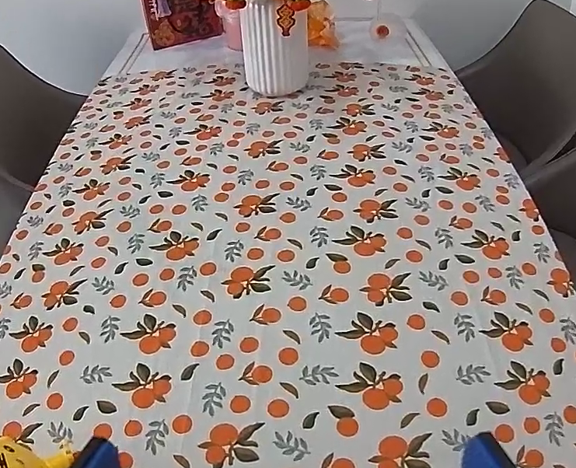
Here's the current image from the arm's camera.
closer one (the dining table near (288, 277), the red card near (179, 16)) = The dining table
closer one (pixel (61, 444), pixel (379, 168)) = Pixel (61, 444)
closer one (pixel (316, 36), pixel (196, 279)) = Pixel (196, 279)
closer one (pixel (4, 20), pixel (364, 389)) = Pixel (364, 389)
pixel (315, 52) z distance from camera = 41.3in
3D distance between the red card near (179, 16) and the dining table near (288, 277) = 33.4in
